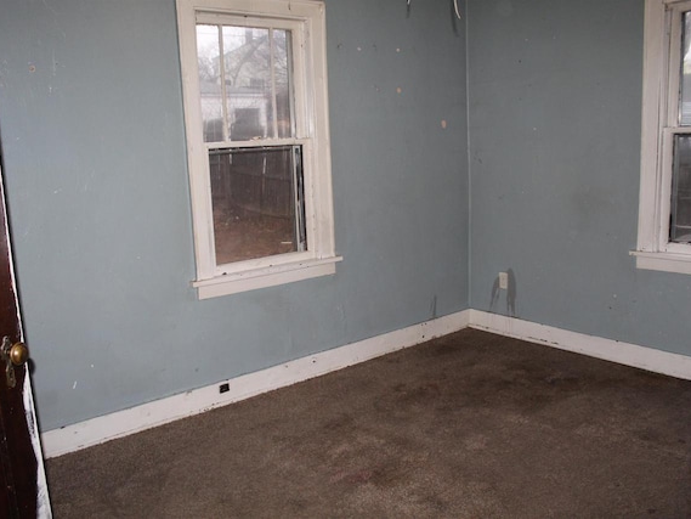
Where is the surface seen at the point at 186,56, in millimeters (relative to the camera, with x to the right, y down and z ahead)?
(-779, -992, 3143)

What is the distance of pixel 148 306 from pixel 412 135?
6.66ft

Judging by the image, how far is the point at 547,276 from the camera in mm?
4275

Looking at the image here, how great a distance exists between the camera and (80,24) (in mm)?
2870

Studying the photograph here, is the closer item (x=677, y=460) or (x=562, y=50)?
(x=677, y=460)

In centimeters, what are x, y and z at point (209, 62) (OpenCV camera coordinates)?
(-69, -100, 327)

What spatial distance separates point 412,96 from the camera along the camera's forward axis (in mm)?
4181

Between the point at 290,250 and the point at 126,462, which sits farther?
the point at 290,250

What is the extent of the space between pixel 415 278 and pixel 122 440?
7.00 feet

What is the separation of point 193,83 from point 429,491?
7.18ft

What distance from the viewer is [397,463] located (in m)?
2.86

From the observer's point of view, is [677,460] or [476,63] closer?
[677,460]

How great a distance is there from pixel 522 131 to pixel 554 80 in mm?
378

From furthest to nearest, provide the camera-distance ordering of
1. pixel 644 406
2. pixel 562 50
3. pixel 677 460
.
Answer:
pixel 562 50, pixel 644 406, pixel 677 460

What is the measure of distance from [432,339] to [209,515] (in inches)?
91.5

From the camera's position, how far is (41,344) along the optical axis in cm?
292

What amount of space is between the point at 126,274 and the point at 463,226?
245cm

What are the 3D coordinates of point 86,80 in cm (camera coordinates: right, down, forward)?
(-118, -81, 291)

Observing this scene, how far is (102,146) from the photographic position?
9.81 feet

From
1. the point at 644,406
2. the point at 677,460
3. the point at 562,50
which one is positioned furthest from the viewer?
the point at 562,50

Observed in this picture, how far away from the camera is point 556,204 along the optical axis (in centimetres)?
416

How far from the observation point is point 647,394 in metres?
3.49

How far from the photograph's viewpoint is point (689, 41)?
348 centimetres
